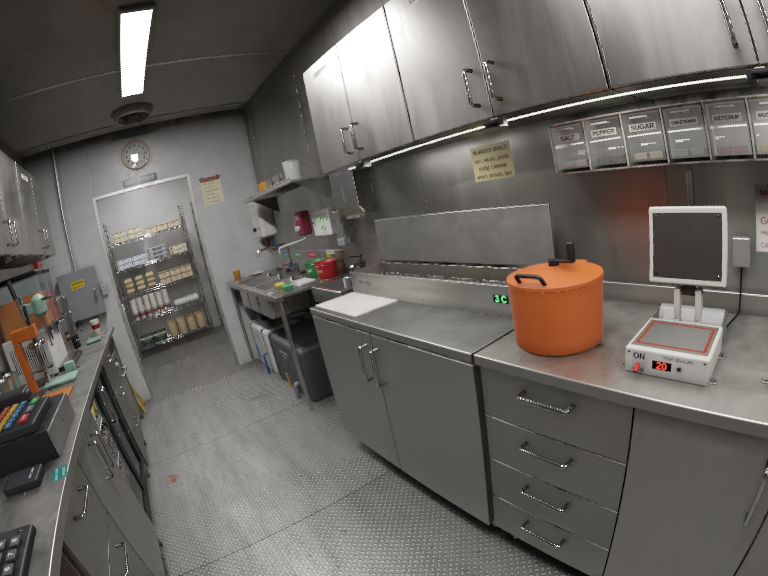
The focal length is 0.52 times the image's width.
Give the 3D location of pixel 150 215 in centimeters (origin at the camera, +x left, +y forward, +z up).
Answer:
(350.9, 521.4, 108.9)

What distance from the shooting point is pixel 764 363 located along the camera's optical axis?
636 millimetres

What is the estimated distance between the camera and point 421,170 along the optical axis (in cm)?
194.8

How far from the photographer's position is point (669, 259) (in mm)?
839

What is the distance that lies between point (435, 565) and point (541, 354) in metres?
1.004

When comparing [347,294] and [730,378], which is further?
[347,294]

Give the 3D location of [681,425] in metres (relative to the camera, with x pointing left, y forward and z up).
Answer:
(-0.644, 0.658, -0.298)

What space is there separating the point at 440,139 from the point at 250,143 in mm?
3059

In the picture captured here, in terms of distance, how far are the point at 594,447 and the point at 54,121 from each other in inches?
153.11

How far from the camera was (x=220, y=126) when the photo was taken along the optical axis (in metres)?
3.713

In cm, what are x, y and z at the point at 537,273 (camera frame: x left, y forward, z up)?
(-42.4, 104.4, 4.0)

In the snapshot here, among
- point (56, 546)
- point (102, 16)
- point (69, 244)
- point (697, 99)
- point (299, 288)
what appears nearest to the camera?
point (56, 546)

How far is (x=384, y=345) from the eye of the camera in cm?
156.9

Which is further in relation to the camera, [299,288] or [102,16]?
[299,288]

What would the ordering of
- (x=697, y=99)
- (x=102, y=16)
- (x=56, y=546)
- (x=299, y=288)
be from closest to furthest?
(x=56, y=546) → (x=697, y=99) → (x=102, y=16) → (x=299, y=288)

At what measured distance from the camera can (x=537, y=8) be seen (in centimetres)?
85.2

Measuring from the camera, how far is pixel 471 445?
4.218 feet

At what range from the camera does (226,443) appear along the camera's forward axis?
2.526 metres

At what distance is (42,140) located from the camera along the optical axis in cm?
244.6

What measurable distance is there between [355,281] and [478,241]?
0.788m

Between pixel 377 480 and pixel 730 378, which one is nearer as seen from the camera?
pixel 730 378

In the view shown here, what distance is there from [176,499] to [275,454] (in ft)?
2.328

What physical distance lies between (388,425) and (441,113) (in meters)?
1.342
